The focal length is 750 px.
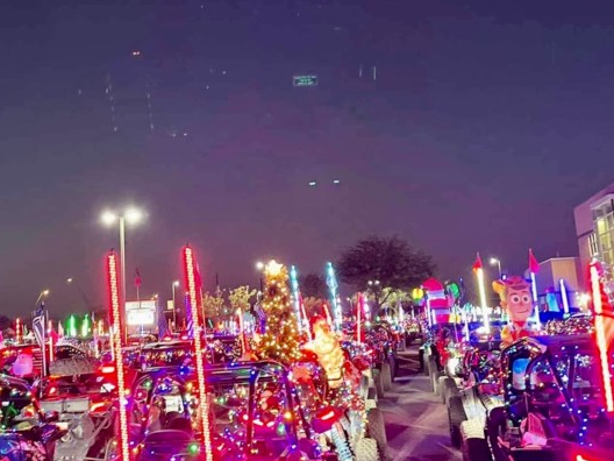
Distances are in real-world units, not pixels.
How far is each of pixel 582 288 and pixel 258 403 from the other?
7251cm

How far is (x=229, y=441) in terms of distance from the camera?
7836 mm

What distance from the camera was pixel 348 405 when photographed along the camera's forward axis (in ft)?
40.8

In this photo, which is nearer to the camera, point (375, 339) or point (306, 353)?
point (306, 353)

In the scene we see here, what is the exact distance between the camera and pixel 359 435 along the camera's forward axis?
30.6 ft

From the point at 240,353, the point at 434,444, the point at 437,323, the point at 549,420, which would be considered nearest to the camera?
the point at 549,420

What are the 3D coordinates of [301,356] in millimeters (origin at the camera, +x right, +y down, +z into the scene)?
(-144, 2809, 16991)

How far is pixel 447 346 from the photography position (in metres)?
25.8

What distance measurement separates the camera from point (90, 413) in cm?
1319

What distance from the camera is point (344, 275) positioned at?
7319 centimetres

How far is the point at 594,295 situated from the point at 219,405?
6.30m

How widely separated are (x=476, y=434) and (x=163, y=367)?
4193mm

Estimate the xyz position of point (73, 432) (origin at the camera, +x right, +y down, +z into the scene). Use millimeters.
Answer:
(-3774, 3281, 11944)

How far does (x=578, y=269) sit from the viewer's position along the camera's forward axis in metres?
75.4

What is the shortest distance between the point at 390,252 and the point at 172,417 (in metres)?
64.6

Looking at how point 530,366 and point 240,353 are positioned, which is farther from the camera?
point 240,353

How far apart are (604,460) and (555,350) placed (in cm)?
266

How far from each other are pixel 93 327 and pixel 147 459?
69960 mm

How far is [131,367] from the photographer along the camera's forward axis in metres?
15.2

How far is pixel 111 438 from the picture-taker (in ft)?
28.8

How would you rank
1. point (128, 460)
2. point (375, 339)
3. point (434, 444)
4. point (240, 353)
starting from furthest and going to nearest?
point (375, 339) > point (240, 353) > point (434, 444) > point (128, 460)

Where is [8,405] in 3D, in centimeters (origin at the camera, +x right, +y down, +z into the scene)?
(-597, 353, 1459)

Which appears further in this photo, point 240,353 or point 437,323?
point 437,323
